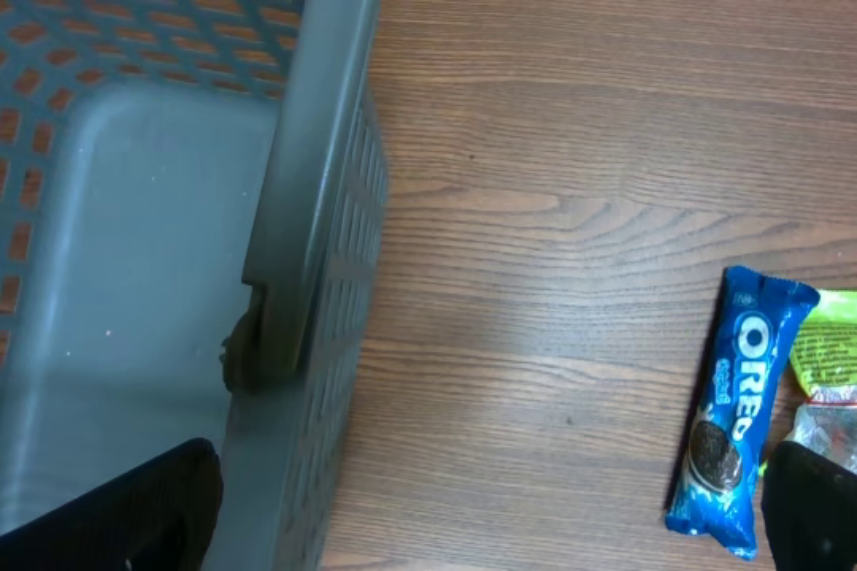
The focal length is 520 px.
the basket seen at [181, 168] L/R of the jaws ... Left
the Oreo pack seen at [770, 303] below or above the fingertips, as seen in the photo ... Above
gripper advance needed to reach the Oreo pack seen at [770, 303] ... 25 cm
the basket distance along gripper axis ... 30 cm
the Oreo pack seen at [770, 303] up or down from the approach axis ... Down
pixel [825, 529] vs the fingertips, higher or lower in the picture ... Lower
